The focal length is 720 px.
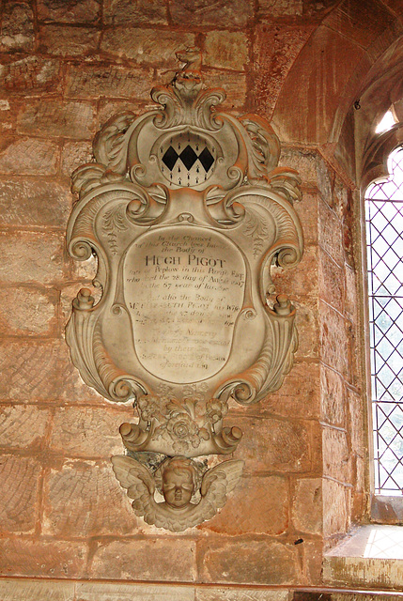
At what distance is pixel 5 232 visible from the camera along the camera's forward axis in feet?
10.5

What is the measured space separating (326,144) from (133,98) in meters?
0.94

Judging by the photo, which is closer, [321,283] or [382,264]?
[321,283]

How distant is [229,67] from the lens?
11.4ft

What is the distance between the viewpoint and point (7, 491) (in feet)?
9.50

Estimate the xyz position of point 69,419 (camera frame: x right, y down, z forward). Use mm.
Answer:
(-546, 490, 2975)

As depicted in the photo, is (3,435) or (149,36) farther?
(149,36)

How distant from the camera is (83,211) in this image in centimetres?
308

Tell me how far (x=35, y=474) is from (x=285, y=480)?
101cm

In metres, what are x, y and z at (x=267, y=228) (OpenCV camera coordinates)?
(0.28, -0.31, 3.10)

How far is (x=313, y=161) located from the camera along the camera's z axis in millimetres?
3418

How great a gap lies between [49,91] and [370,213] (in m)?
1.91

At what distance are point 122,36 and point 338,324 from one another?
173cm

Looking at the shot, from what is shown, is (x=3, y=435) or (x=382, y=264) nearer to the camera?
(x=3, y=435)

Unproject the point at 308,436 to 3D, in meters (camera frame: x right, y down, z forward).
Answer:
(0.45, 0.57, 3.01)

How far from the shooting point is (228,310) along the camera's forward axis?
117 inches

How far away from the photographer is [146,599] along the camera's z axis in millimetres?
2773

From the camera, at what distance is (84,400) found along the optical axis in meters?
3.00

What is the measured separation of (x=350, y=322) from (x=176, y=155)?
126 centimetres

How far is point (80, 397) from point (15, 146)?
121cm

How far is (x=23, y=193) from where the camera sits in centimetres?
325
